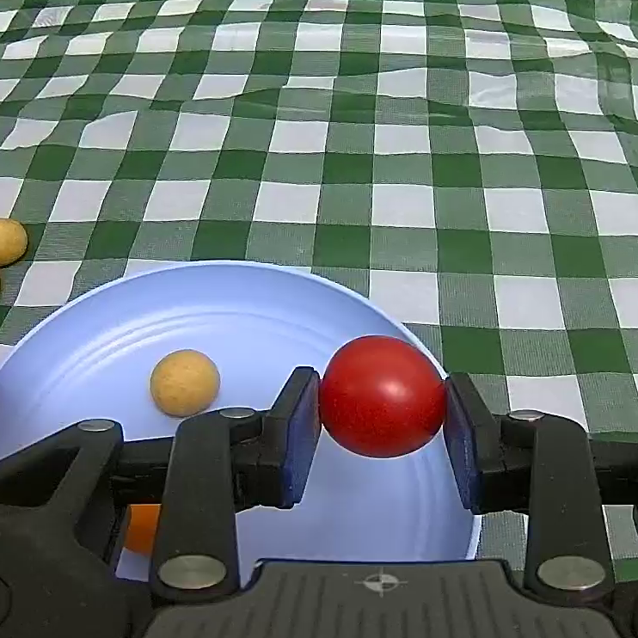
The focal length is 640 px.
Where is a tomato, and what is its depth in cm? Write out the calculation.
Position in the image: (383, 396)
Edge pixels: (382, 336), (382, 457)
Size in pixels = 457 - 336 = 121 px
Actual size: about 2.8 cm
Depth = focal length * actual size / size in pixels = 640 * 2.8 / 121 = 14.8 cm
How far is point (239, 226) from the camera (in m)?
0.34
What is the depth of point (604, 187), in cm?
37.1
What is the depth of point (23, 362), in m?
0.24
